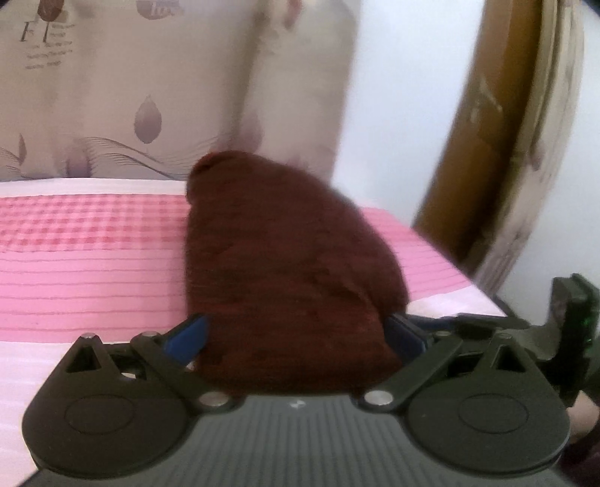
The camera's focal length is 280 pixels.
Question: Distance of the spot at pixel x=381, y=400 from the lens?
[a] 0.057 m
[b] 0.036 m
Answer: a

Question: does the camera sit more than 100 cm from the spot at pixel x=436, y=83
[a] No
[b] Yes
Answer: a

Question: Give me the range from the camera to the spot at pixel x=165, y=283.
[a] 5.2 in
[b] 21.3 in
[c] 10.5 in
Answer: c

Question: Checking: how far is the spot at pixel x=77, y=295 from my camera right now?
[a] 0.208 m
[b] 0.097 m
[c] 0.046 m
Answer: a

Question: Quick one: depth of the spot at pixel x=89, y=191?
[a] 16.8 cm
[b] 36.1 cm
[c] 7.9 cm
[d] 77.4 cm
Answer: b

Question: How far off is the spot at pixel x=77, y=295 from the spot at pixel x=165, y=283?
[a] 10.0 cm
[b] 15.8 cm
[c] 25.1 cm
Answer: a

